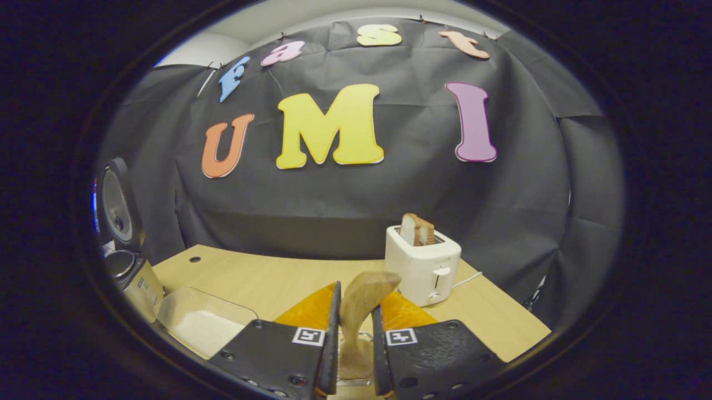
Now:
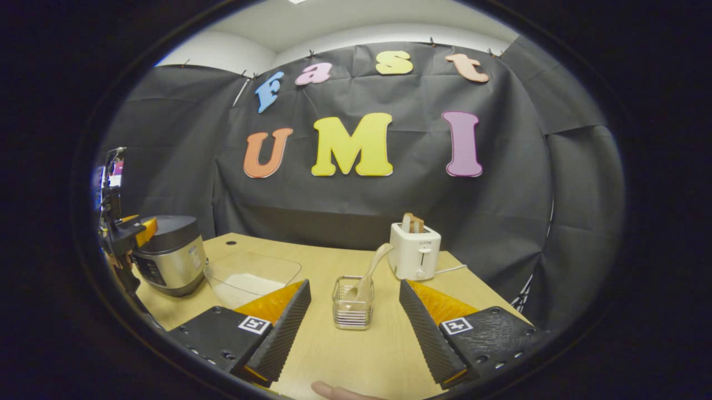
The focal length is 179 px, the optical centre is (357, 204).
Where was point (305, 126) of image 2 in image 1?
[268, 109]
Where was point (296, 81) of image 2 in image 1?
[262, 62]
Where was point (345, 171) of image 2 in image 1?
[319, 160]
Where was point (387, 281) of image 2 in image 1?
hidden
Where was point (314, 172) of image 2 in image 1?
[279, 164]
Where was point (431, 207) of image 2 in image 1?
[436, 202]
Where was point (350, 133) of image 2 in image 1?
[324, 111]
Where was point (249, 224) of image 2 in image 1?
[214, 233]
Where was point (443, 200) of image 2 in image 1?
[451, 192]
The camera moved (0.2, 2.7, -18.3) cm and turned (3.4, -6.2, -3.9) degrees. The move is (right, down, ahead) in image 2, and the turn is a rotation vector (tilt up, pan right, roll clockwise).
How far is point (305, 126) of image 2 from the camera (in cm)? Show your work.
Match in image 1: (268, 109)
Lens distortion: too large to triangulate
Depth ~ 78.4 cm
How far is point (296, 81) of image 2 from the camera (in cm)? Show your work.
Match in image 1: (262, 62)
Lens distortion: too large to triangulate
Depth ~ 79.3 cm
